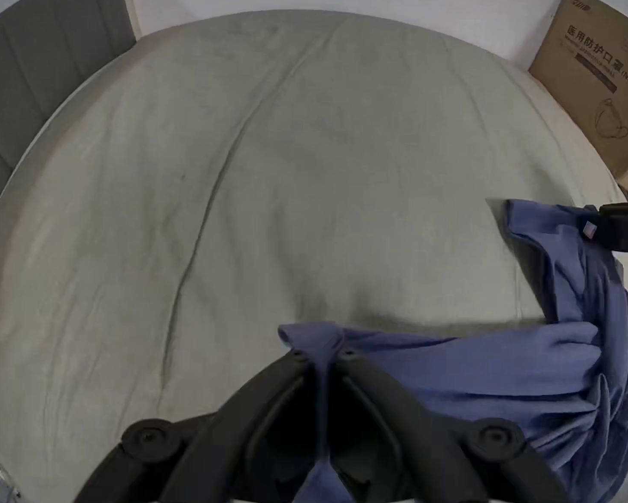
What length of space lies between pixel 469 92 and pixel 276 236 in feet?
1.316

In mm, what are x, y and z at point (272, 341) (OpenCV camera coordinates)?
(-25, 53, 138)

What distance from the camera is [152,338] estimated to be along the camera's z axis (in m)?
0.132

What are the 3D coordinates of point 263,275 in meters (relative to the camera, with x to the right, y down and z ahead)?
(-0.032, 0.015, 0.155)

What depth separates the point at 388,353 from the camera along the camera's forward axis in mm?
134

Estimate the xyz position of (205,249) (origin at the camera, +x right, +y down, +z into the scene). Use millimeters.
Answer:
(-75, -1, 160)

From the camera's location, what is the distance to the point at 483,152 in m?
0.222

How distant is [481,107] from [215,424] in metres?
0.450

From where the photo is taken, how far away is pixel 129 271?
150 millimetres

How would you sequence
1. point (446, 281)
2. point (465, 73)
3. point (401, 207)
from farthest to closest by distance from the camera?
point (465, 73), point (401, 207), point (446, 281)

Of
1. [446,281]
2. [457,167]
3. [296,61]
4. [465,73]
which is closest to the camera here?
[446,281]

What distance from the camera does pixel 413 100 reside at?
0.256 meters

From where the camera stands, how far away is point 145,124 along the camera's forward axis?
223mm

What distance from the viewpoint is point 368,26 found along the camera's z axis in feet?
1.399

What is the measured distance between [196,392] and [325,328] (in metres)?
0.089

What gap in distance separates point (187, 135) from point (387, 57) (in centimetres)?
35.4

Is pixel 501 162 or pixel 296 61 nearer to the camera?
pixel 501 162

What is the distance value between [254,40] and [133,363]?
0.521m

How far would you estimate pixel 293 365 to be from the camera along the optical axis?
87 millimetres

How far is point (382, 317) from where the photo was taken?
0.146 metres

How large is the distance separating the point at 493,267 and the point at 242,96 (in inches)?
12.30

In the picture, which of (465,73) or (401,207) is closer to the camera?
(401,207)

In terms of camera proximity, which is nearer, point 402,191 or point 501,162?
point 402,191
